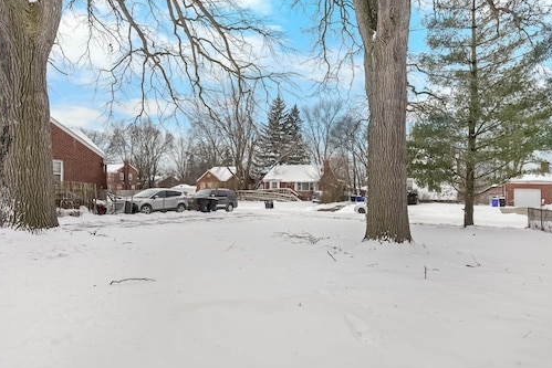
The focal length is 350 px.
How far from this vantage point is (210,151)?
5666 centimetres

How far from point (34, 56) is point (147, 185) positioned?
50573mm

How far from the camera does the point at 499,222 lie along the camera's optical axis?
17952mm

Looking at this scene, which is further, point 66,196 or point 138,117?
point 66,196

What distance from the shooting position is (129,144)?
50.4 m

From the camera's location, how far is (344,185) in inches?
1456

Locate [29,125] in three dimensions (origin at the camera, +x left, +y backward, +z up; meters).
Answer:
(4.30, -6.32, 1.01)

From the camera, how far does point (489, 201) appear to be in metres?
36.8

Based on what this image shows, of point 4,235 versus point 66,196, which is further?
point 66,196

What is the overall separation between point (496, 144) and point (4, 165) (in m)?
13.2

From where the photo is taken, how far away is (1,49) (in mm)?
6402

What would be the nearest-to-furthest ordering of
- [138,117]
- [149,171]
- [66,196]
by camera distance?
[138,117], [66,196], [149,171]

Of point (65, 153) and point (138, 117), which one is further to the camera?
point (65, 153)

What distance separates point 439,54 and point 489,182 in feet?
16.8

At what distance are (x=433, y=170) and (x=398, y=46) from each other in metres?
7.40

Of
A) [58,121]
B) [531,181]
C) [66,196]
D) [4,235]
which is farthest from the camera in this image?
[531,181]

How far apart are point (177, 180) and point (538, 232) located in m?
60.5

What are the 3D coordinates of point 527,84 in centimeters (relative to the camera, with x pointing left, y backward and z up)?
(-829, -1128, 328)

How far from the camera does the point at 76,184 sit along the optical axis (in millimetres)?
15374

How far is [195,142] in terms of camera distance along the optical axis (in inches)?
2462

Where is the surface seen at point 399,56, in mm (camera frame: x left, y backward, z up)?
(-2259, -6345, 2304)

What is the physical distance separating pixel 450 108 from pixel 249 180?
36921 mm

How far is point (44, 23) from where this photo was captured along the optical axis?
21.8 ft
